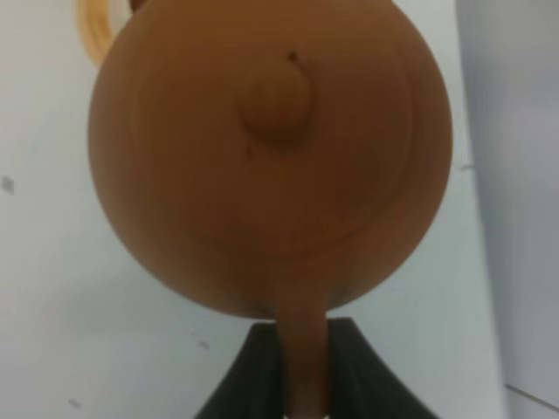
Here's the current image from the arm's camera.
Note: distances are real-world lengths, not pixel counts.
Question: how far is it the point at <500, 291> to the point at <32, 137>
Answer: around 32.5 cm

Question: The point at <203, 383> and the point at <32, 137>: which one is nearer to the camera?
Answer: the point at <32, 137>

Question: Tell me the distance from the viewpoint to the point at <538, 312>.
Answer: around 38.8 cm

